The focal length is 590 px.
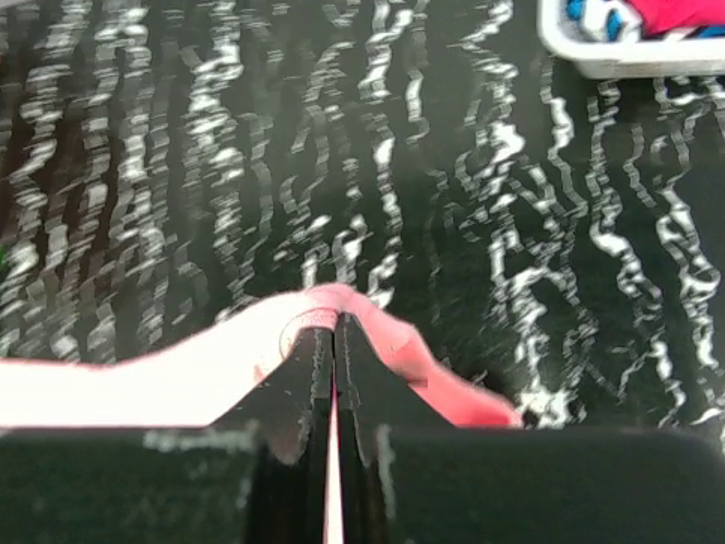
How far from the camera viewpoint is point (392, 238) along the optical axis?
595mm

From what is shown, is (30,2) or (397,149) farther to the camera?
(30,2)

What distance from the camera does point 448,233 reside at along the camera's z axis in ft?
1.900

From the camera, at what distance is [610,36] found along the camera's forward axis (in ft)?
1.596

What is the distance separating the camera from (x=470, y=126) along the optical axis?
1.956ft

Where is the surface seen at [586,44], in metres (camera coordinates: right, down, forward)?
(0.180, -0.183, 0.471)

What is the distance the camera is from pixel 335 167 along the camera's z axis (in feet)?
2.069

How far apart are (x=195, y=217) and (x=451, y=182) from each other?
293 millimetres

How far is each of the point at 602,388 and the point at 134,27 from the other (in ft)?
2.348

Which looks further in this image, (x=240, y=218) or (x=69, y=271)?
(x=69, y=271)

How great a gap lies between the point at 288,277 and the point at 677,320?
0.364m

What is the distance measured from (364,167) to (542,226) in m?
0.192

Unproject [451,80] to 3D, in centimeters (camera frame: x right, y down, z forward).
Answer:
(9.3, -20.2, 61.5)

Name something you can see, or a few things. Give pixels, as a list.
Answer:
- cloth (125, 386)

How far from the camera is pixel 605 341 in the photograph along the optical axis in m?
0.518

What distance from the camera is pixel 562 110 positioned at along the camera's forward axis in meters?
0.573

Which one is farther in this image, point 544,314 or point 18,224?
point 18,224

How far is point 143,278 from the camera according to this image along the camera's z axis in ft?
2.203
